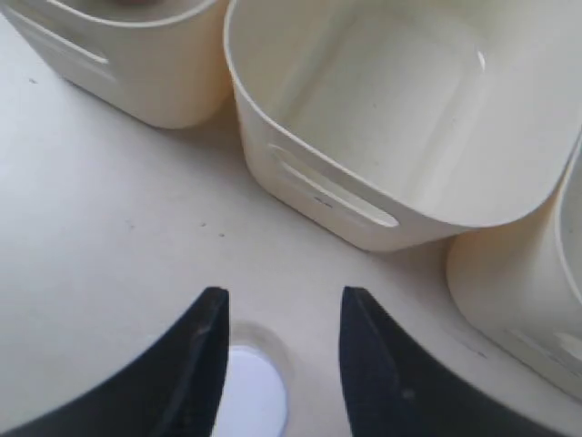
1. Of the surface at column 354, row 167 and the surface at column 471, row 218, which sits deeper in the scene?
The surface at column 354, row 167
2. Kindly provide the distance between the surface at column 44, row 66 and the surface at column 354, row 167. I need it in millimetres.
About 253 millimetres
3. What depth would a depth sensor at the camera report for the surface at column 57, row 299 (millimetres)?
About 307 millimetres
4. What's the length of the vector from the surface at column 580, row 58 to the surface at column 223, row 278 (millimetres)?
About 261 millimetres
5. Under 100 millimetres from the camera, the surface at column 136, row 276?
No
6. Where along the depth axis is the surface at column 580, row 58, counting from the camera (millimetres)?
About 257 millimetres
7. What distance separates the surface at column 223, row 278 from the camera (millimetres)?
About 323 millimetres
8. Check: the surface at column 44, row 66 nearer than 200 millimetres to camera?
No
